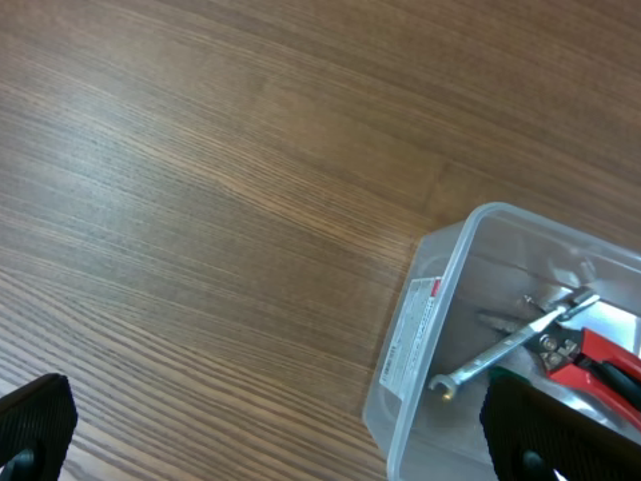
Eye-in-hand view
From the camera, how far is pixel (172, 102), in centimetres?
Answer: 33.7cm
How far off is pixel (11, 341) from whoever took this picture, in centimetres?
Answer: 30.0cm
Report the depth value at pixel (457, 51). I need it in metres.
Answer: 0.385m
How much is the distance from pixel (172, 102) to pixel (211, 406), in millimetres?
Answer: 240mm
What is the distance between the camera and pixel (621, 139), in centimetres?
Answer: 40.7cm
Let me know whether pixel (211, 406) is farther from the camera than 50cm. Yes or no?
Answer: no
